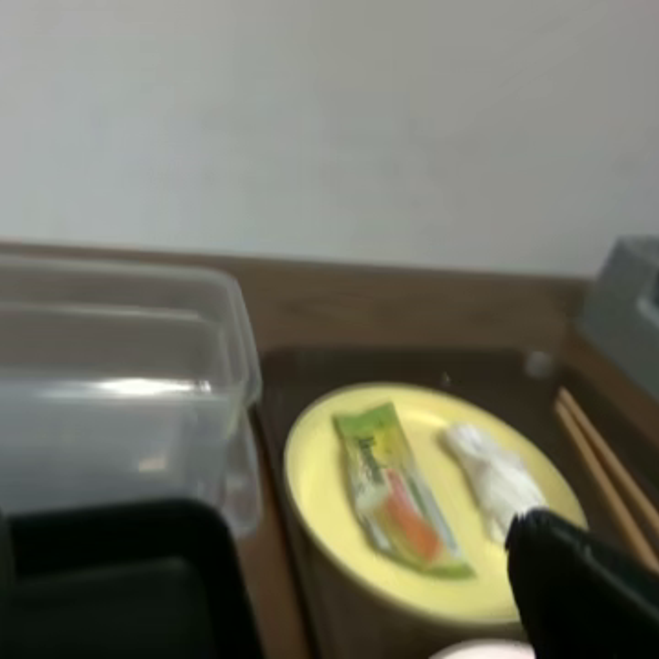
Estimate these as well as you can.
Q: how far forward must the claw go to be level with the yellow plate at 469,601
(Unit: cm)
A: 15.0 centimeters along the approach axis.
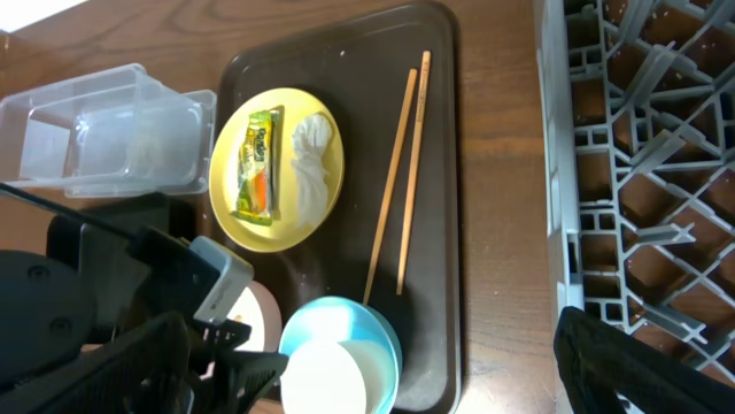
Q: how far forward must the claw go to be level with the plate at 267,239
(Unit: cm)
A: 29.4 centimeters along the approach axis.
